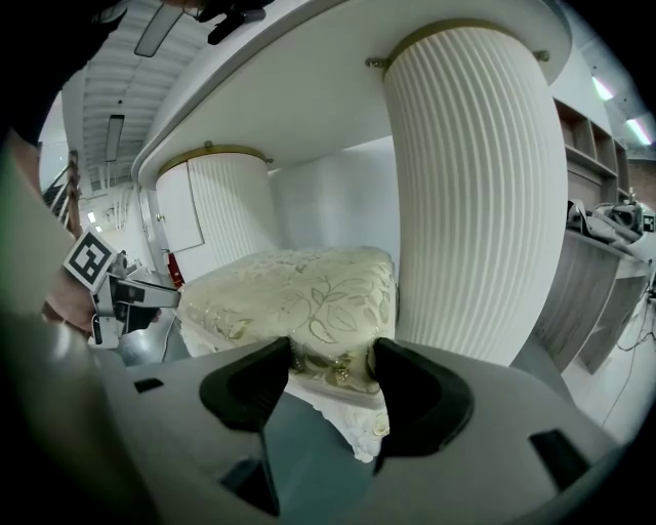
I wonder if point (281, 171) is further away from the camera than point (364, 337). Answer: yes
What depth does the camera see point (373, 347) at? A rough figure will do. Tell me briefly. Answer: Approximately 4 inches.
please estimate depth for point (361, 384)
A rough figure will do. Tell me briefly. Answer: It's about 3 inches away.
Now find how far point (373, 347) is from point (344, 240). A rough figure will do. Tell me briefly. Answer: I'd say 26 inches.
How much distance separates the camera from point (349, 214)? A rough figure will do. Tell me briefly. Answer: 27 inches.
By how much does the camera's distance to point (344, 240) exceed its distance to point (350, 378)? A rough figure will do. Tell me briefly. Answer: Around 26 inches deeper.
